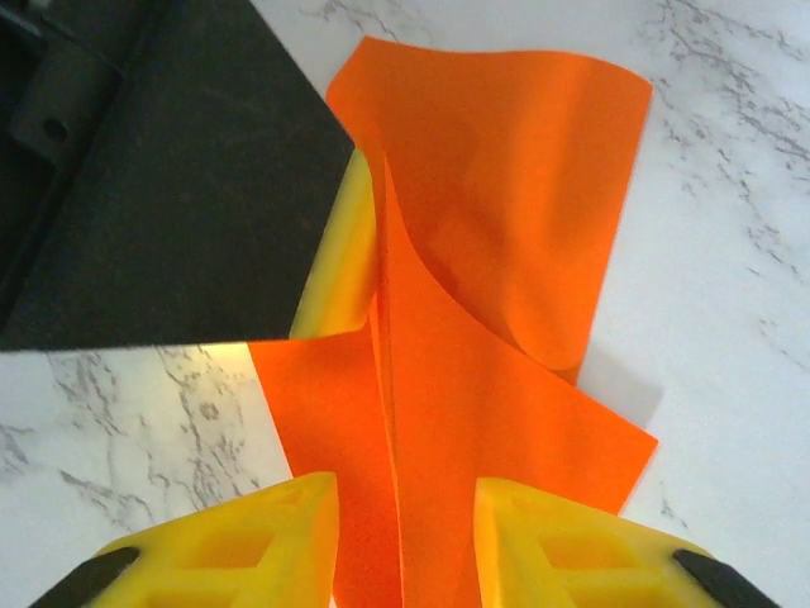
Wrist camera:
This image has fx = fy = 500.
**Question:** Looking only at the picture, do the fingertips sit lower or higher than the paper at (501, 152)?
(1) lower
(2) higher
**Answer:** (1) lower

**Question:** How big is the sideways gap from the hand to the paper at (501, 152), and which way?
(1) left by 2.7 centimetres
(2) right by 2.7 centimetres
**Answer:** (2) right by 2.7 centimetres

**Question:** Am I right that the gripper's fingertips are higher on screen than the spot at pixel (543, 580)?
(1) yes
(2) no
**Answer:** (1) yes

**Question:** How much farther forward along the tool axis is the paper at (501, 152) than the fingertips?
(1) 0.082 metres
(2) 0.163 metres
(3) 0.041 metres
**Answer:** (1) 0.082 metres

